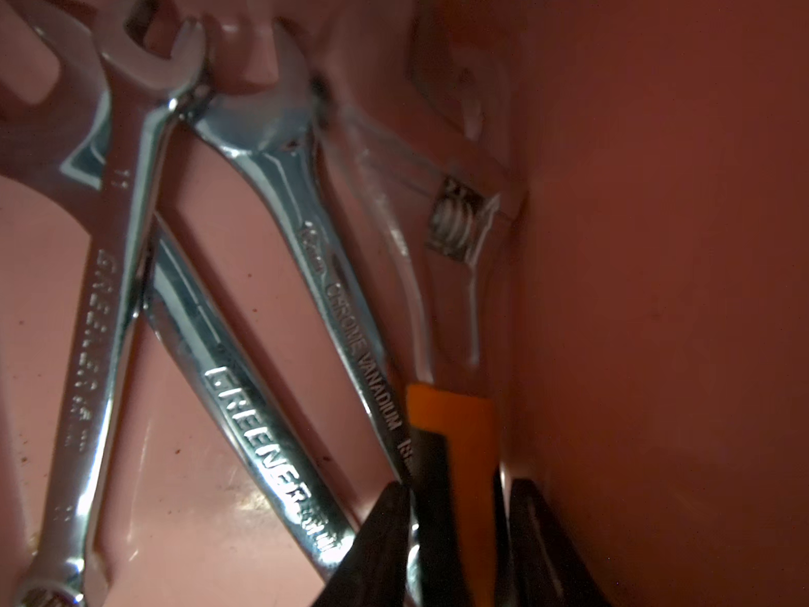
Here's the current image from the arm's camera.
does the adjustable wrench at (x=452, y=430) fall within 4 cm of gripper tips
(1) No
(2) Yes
2
